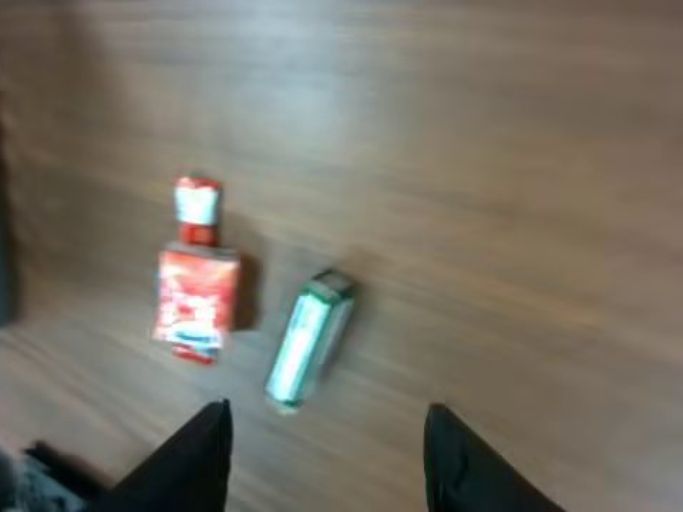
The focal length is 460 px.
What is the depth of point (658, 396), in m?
0.243
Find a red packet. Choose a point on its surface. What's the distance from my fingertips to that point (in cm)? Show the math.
Where the fingertips would meet: at (326, 424), depth: about 9.5 cm
Red packet: at (199, 269), depth: about 31.9 cm
Forward = object depth - fingertip depth = 31.9 - 9.5 = 22.4 cm
Right of the fingertips: about -8.8 cm
Down from the fingertips: about -2.5 cm
Straight-line distance = sqrt(forward^2 + right^2 + down^2) = sqrt(22.4^2 + (-8.8)^2 + (-2.5)^2) = 24.2 cm
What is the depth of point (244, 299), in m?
0.354
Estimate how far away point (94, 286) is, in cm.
43.3
